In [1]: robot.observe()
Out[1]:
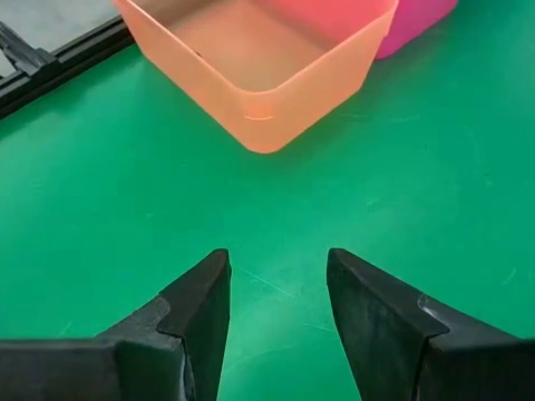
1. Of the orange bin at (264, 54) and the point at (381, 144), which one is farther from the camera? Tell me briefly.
That's the orange bin at (264, 54).
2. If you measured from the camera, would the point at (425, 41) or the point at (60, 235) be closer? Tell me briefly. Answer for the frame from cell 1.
Closer: the point at (60, 235)
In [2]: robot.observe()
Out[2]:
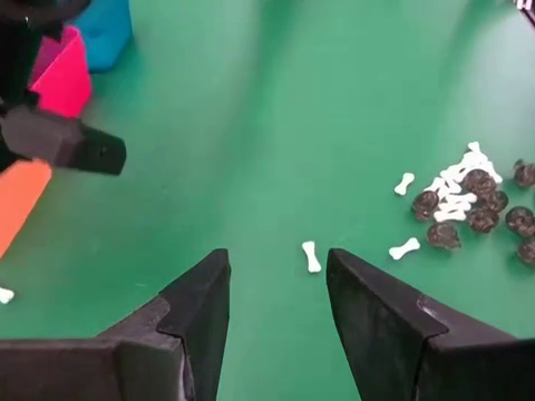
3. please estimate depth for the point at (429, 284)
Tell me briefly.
It's roughly 0.262 meters from the lens.
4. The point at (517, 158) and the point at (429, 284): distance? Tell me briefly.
Straight line: 0.178 meters.
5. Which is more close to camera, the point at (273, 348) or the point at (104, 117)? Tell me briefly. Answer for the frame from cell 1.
The closer one is the point at (273, 348).
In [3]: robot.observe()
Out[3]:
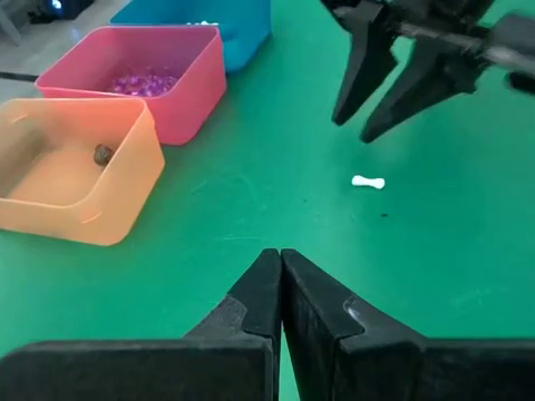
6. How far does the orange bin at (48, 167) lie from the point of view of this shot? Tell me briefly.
It's roughly 0.400 meters from the lens.
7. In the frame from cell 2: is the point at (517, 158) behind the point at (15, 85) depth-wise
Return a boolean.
true
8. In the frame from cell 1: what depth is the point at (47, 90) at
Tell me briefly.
It's roughly 0.307 meters from the lens.
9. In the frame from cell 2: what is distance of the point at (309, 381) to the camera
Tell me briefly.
It's about 0.219 meters away.
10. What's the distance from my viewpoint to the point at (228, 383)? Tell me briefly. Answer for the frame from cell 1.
It's 0.192 meters away.
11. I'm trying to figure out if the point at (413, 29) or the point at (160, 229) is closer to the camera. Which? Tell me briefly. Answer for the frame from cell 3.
the point at (413, 29)
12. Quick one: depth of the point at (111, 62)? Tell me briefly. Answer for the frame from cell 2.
Looks like 0.413 meters.
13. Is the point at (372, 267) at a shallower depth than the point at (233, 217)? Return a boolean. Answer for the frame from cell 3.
true
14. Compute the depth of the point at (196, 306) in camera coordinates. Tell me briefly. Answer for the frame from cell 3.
Maybe 0.279 meters.
